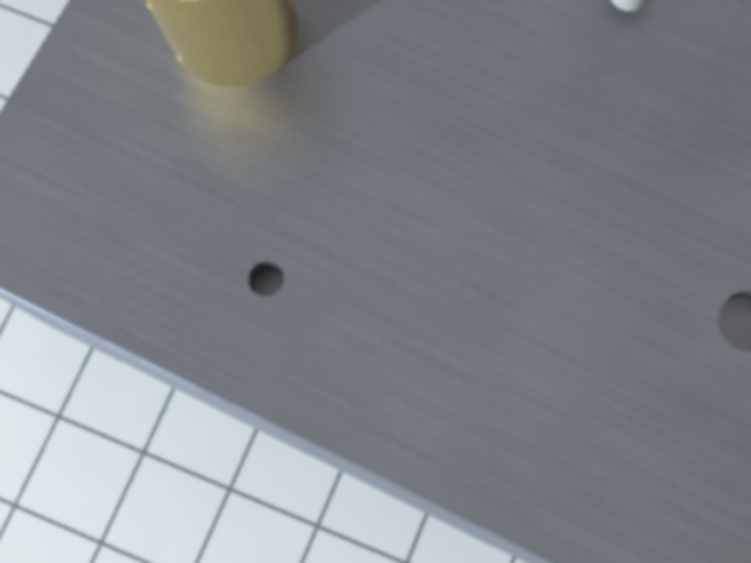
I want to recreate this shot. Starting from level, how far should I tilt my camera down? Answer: 76°
